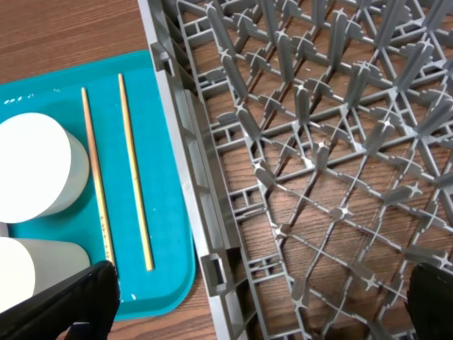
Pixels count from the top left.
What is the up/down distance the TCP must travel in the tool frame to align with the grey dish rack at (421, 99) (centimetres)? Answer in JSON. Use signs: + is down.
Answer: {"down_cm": -0.7}
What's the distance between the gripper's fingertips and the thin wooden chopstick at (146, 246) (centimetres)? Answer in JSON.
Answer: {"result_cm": 27.2}
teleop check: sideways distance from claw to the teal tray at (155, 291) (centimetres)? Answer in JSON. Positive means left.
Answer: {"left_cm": 11.5}
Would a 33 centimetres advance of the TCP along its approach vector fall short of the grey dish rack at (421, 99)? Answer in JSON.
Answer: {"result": false}
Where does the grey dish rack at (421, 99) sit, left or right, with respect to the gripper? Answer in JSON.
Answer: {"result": "right"}
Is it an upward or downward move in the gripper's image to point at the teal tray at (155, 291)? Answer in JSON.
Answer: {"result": "down"}
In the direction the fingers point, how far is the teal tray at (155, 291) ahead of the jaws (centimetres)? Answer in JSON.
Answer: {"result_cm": 16.9}
